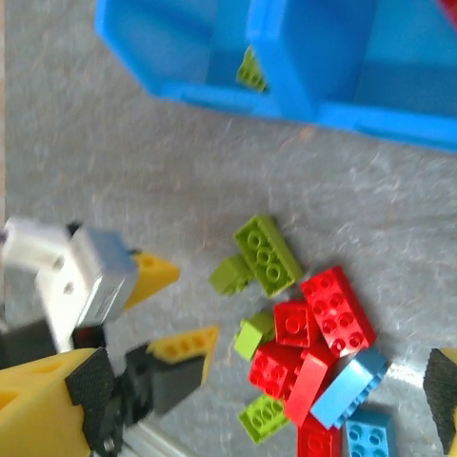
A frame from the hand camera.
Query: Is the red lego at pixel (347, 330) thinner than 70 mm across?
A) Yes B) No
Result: A) Yes
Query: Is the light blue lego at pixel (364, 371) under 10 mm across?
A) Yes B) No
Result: B) No
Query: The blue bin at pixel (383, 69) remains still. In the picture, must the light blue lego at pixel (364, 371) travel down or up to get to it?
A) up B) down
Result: A) up
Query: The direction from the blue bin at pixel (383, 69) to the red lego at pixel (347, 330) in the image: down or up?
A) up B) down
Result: B) down
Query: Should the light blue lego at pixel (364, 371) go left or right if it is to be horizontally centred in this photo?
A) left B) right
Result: A) left
